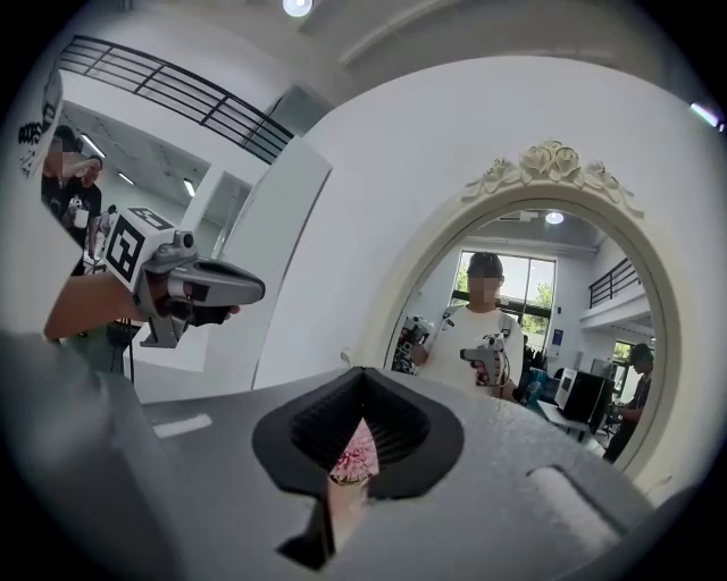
Operator: What depth does the camera see the spot at pixel x=436, y=247 at? Reply in plain English.
Robot: It's 27.6cm away.
Operator: Is the spot at pixel x=354, y=362 more than 20cm from where the picture was taken?
Robot: yes
Operator: How far is the spot at pixel x=250, y=387 from me, looking through this camera? Reply in plain English.
Robot: 69.3cm, roughly.
Operator: From the camera, how far is the spot at pixel x=501, y=161? Reply in plain English.
Robot: Around 20.0cm.
Operator: How far back from the lens is the spot at pixel x=291, y=295? Reply in plain English.
Robot: I'd say 65.8cm.
Operator: For this image, determine the depth of the spot at pixel x=281, y=240. Reply in plain English.
Robot: Somewhere near 71.1cm.
Operator: how far apart the spot at pixel x=245, y=347 and the spot at pixel x=354, y=362
Reply in plain English.
Robot: My estimate is 64.8cm.
